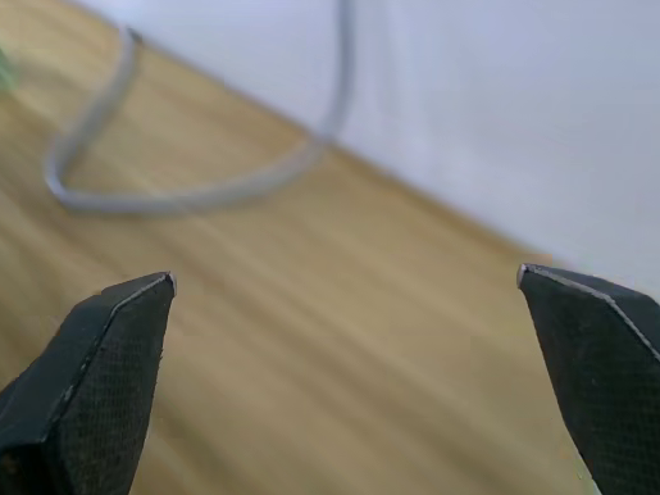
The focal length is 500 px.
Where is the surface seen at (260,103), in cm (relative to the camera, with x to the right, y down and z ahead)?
(-5.4, -11.2, 38.2)

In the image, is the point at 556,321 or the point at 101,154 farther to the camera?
the point at 101,154

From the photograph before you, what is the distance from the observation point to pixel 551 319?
9.2 cm

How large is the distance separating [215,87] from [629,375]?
1.243ft

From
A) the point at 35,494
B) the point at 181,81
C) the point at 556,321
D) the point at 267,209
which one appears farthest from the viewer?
the point at 181,81

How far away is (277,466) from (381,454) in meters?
0.045

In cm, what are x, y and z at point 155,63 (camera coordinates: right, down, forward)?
(-15.0, -15.8, 41.7)

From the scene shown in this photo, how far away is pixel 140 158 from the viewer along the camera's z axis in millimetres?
343

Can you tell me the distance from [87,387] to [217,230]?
0.238m

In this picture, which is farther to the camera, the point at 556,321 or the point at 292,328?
the point at 292,328

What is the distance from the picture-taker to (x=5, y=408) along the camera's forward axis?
0.059 meters

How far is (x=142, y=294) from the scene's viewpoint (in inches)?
3.43

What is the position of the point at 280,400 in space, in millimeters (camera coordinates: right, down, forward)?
(-23, 71, 235)

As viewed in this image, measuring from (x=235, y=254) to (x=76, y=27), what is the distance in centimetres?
32.0

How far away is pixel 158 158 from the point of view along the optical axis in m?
0.343

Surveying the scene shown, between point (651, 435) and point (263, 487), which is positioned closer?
point (651, 435)

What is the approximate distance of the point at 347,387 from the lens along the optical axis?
0.788ft

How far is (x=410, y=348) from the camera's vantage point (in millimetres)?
253

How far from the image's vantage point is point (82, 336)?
69 mm

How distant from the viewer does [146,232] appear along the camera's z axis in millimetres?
298

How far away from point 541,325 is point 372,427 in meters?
0.148

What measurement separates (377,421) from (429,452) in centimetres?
2.6

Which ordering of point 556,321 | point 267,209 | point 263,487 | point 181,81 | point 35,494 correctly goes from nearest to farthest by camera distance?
point 35,494 < point 556,321 < point 263,487 < point 267,209 < point 181,81
